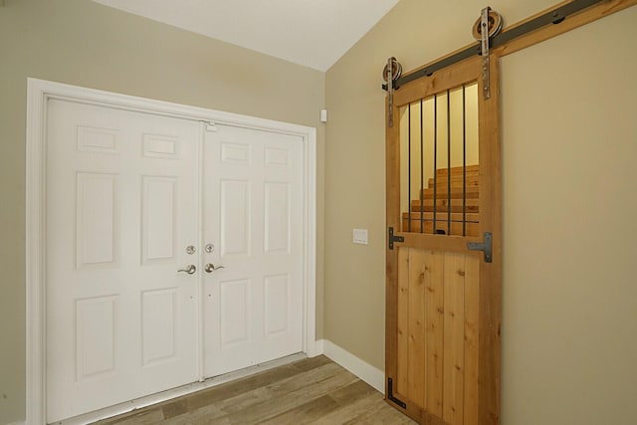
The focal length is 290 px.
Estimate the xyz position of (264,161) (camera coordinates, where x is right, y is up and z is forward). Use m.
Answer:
(-0.49, 0.45, 2.63)

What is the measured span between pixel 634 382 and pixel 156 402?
2.70 meters

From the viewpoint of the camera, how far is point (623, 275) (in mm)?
1219

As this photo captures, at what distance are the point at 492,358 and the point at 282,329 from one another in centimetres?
175

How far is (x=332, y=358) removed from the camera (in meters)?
2.76

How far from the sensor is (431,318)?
74.6 inches

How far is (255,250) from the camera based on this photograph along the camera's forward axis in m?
2.61

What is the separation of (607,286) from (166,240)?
2.56m

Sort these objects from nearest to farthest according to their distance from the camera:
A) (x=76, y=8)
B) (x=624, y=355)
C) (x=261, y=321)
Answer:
(x=624, y=355) → (x=76, y=8) → (x=261, y=321)

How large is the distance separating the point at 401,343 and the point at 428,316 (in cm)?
33

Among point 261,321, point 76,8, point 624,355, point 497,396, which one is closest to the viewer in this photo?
point 624,355

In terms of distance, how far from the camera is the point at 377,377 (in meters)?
2.30

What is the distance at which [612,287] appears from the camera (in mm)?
1244

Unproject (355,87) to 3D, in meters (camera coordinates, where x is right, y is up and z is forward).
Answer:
(0.32, 1.09, 2.55)

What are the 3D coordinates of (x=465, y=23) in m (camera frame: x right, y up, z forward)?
(0.89, 1.14, 1.77)

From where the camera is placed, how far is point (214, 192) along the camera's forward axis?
7.87 ft

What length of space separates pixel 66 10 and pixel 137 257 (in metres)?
1.64

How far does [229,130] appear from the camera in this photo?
97.0 inches

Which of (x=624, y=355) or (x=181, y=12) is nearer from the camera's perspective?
(x=624, y=355)

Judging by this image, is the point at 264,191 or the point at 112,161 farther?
the point at 264,191

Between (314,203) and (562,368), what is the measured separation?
2.06 meters

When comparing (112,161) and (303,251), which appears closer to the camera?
(112,161)

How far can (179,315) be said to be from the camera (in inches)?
89.1
